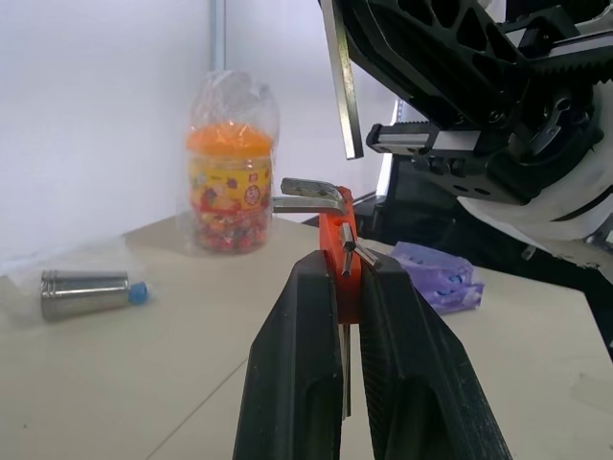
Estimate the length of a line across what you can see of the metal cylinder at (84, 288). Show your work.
Physical size ≈ 5.0 cm
Endpoints: (84, 271), (84, 313)
Size in the image = 313 − 271 = 42 px
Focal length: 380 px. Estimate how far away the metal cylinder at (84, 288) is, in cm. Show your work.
Distance from the camera = focal length × physical size ÷ size in the image = 380 × 5.0 ÷ 42 = 45.2 cm
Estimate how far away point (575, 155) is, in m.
0.123
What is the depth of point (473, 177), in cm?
12.0
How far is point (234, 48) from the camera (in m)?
0.811
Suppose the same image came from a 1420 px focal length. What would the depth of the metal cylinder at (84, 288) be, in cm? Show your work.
Distance from the camera = focal length × physical size ÷ size in the image = 1420 × 5.0 ÷ 42 = 169.0 cm
